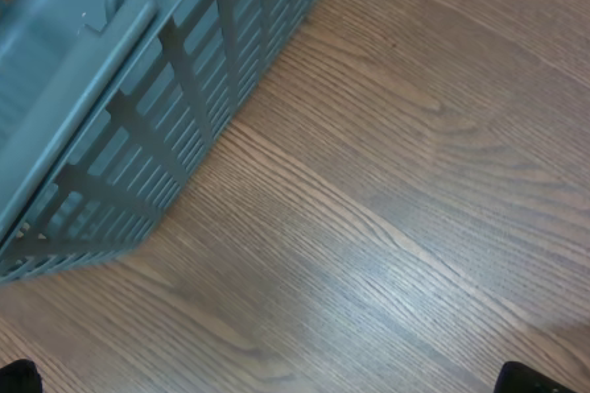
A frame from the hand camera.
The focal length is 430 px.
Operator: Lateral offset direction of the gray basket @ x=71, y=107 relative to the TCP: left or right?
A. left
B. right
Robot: A
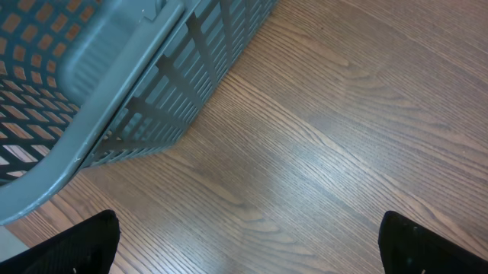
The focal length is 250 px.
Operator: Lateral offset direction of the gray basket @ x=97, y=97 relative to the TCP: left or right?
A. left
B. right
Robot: A
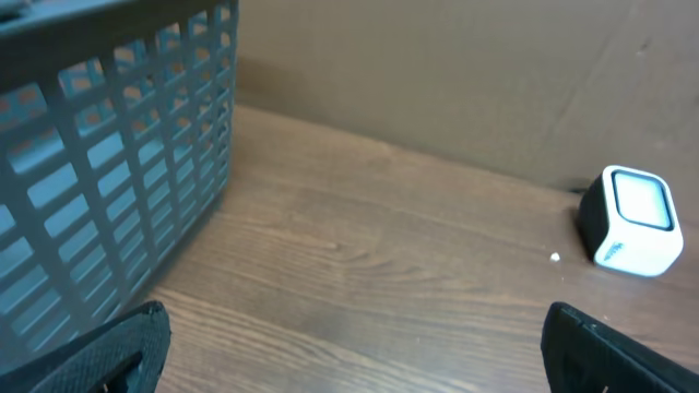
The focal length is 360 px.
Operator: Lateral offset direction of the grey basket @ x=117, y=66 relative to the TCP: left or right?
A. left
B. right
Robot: A
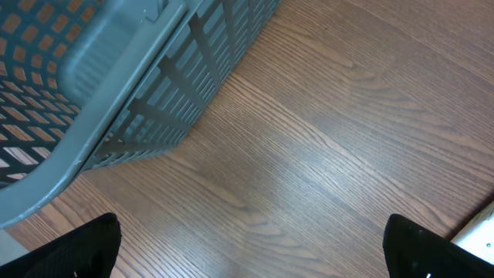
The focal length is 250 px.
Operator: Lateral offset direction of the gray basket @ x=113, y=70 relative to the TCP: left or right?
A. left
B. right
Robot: A
